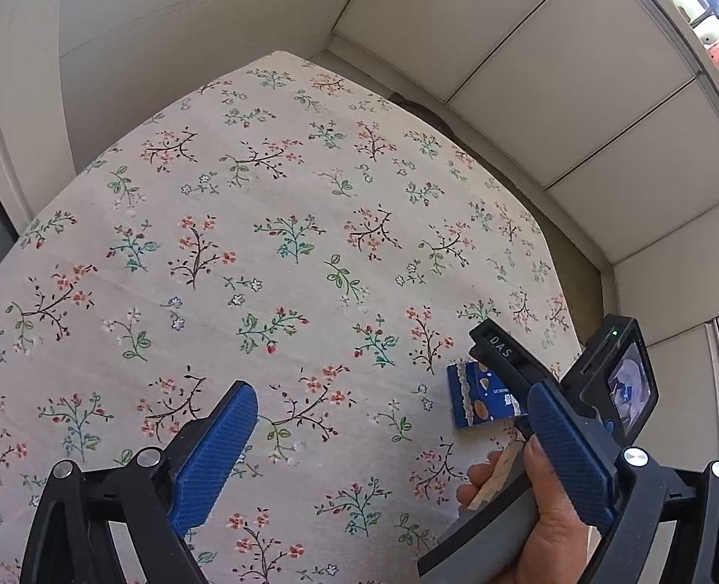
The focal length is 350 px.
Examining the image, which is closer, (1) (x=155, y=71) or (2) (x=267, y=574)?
(2) (x=267, y=574)

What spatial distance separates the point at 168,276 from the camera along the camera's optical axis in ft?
0.730

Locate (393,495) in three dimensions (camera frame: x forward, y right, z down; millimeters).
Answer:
(231, 23, 152)

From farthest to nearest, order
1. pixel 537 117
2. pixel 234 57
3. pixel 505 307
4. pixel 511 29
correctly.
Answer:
pixel 537 117 > pixel 511 29 > pixel 234 57 > pixel 505 307

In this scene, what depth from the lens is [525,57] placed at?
0.658 m

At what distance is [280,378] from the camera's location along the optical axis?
0.234m

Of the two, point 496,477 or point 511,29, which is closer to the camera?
point 496,477

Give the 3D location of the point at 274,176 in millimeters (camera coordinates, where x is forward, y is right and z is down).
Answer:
(292, -76, -101)

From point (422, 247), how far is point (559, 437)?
0.266 meters

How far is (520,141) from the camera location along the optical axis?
2.799 ft

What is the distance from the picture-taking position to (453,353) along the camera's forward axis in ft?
1.009

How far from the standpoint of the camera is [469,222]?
1.246 feet

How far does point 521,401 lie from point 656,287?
984 millimetres

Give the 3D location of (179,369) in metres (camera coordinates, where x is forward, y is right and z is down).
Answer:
(0.205, -0.119, 0.050)

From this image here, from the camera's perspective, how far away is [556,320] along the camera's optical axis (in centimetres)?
41.5

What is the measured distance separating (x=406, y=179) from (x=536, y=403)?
30.1 centimetres

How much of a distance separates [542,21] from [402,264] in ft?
2.520

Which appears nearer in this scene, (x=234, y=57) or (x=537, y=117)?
(x=234, y=57)

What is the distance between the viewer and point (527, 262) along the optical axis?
413mm

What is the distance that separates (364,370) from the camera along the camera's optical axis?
0.866 ft

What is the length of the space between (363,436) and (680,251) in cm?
111.6

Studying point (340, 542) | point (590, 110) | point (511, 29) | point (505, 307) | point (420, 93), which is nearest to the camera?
point (340, 542)

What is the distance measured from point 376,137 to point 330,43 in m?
0.758
